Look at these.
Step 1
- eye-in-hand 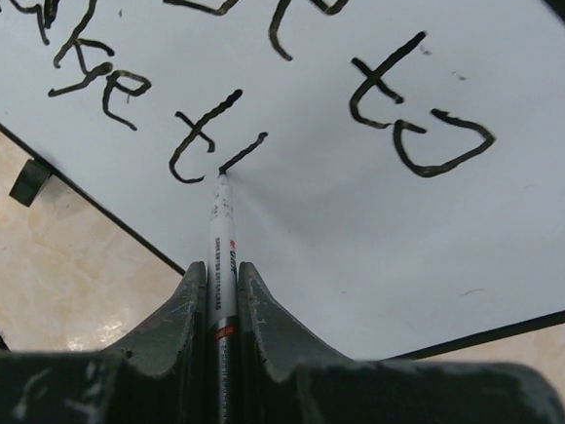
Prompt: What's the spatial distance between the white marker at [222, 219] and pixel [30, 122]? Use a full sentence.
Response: The vector from the white marker at [222, 219] to pixel [30, 122] has a length of 5.4 inches.

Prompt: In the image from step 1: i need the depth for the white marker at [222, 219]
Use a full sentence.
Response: The white marker at [222, 219] has a depth from the camera of 6.0 inches.

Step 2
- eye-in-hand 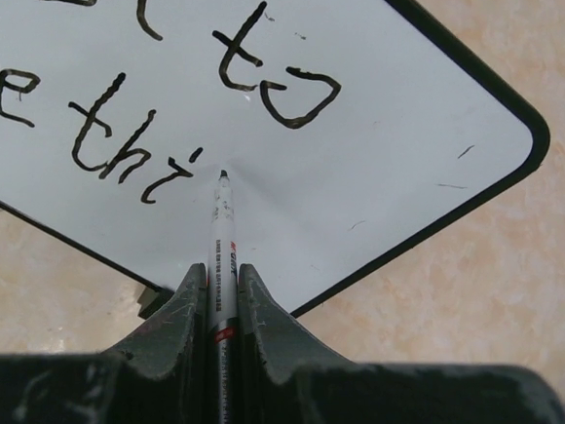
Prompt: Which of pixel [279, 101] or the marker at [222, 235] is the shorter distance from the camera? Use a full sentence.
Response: When pixel [279, 101] and the marker at [222, 235] are compared by distance to the camera, the closer is the marker at [222, 235].

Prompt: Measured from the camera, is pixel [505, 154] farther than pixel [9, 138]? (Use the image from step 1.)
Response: No.

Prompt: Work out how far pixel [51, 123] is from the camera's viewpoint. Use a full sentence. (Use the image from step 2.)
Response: The distance between the camera and pixel [51, 123] comes out to 7.5 inches.

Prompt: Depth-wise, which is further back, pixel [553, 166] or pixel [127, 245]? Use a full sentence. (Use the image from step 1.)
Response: Seen from the camera, of pixel [553, 166] and pixel [127, 245] the further one is pixel [127, 245].

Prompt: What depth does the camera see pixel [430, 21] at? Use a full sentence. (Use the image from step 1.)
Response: Relative to the camera, pixel [430, 21] sits at a depth of 4.9 inches.

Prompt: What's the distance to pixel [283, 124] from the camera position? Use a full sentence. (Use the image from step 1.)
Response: The distance between the lens and pixel [283, 124] is 6.5 inches.

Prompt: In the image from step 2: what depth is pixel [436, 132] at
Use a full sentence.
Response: The camera is separated from pixel [436, 132] by 6.8 inches.

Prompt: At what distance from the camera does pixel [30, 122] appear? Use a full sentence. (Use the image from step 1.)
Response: The depth of pixel [30, 122] is 8.3 inches.

